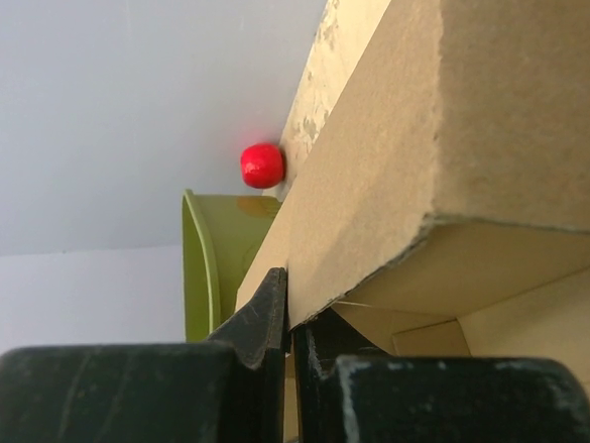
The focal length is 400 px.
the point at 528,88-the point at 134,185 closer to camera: the point at 528,88
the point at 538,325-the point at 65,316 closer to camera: the point at 538,325
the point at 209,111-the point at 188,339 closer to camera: the point at 209,111
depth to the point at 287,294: 0.12 m
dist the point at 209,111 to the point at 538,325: 0.51 m
